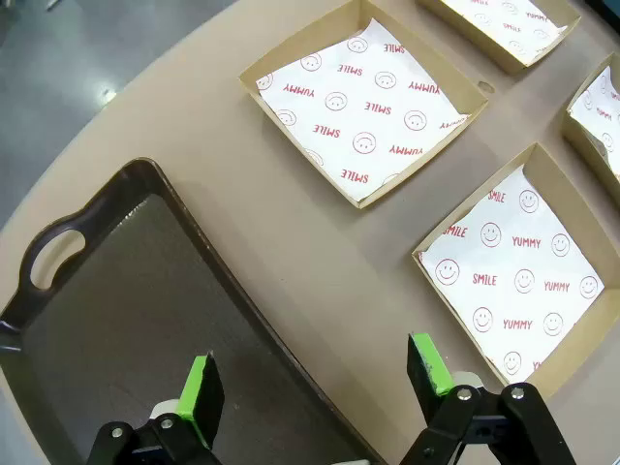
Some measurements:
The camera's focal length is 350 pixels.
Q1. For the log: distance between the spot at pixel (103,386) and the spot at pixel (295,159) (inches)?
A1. Just about 10.0 inches.

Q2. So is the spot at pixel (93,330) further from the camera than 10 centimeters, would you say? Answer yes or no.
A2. Yes

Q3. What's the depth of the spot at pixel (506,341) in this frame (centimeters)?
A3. It's about 22.2 centimeters away.

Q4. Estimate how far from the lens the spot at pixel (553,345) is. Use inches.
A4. It's 8.5 inches away.

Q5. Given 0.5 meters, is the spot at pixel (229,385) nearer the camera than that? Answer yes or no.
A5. Yes

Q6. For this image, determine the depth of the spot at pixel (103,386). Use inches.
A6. It's roughly 9.8 inches from the lens.

